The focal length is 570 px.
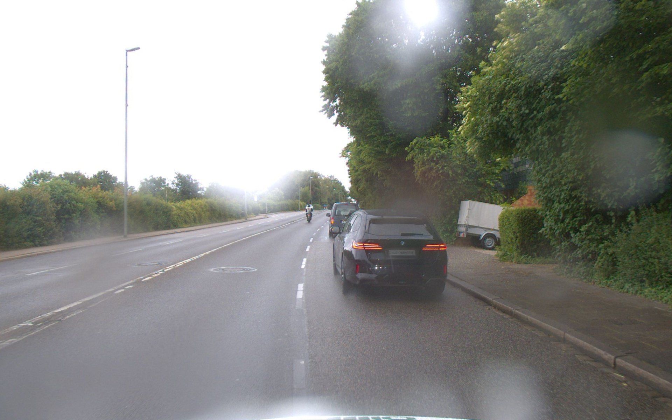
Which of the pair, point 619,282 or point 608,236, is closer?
point 619,282

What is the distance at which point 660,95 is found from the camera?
8977 mm

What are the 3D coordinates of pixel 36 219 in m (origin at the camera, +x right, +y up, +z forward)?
(-13.20, -0.54, 24.51)

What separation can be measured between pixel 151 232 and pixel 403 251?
30.6 meters

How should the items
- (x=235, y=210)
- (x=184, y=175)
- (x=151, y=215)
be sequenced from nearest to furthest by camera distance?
(x=151, y=215) → (x=184, y=175) → (x=235, y=210)

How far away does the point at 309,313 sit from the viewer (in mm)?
8541

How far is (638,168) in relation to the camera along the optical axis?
947 cm

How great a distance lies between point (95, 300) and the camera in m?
9.28

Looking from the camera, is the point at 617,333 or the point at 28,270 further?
the point at 28,270

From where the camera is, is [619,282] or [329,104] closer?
[619,282]

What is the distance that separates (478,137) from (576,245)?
3274 millimetres

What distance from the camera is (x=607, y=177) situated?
1077 cm

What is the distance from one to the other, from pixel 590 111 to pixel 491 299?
4.55m

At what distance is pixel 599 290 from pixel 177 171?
198 ft

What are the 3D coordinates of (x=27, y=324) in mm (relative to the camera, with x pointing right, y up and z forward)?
(-4145, -1478, 7446)

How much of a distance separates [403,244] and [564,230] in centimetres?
436

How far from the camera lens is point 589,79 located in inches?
373

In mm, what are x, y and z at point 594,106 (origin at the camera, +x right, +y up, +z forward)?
(4839, 1830, 10832)

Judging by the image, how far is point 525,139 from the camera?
11.8 metres

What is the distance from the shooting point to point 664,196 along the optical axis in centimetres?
970

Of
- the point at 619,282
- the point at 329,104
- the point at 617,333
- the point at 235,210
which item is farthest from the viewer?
the point at 235,210

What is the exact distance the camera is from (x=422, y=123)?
27975 mm

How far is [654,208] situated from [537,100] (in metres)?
2.89
